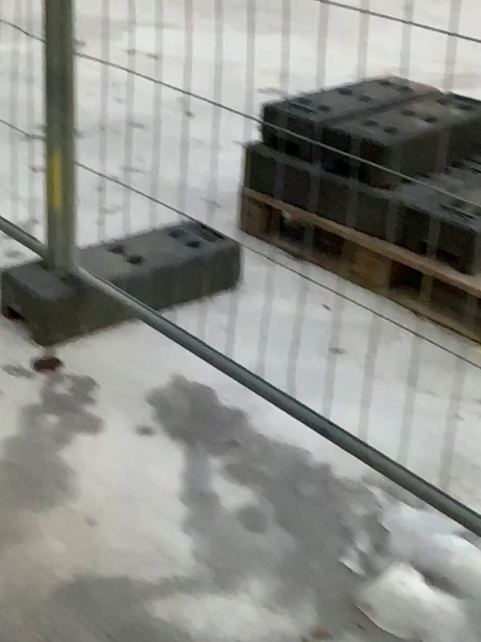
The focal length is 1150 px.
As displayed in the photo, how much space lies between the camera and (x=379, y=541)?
7.70 ft

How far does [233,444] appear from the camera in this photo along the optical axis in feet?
8.66

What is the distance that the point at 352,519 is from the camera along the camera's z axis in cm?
240

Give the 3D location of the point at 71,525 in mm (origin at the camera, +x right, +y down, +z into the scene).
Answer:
(-335, 402, 2370)

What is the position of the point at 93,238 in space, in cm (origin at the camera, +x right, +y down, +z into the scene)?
(-44, -25, 346)

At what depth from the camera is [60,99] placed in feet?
9.30

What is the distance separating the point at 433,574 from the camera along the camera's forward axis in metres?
2.26

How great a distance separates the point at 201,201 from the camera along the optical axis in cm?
383

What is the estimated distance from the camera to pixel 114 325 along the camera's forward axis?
3111 millimetres

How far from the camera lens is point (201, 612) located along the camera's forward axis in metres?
2.17

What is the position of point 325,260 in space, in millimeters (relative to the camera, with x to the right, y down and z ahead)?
(255, -180, 3450)

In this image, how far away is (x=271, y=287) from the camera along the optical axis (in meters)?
3.35
